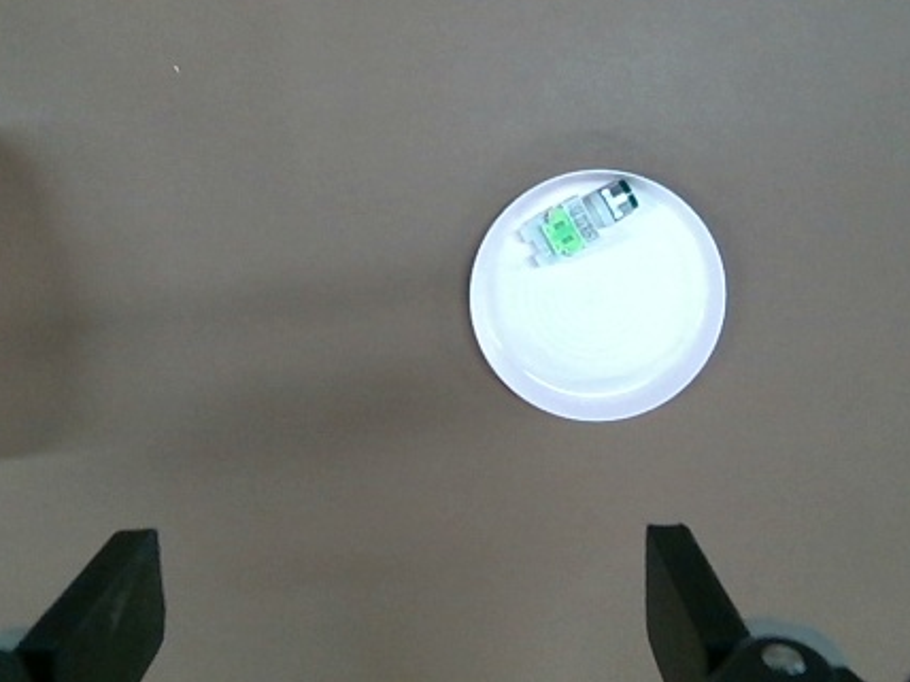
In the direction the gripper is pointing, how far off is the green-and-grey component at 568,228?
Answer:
0.419 m
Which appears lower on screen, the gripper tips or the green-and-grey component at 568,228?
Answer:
the gripper tips
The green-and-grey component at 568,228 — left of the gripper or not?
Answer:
no
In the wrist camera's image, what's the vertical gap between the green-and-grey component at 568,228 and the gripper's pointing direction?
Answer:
up: 0.022 m
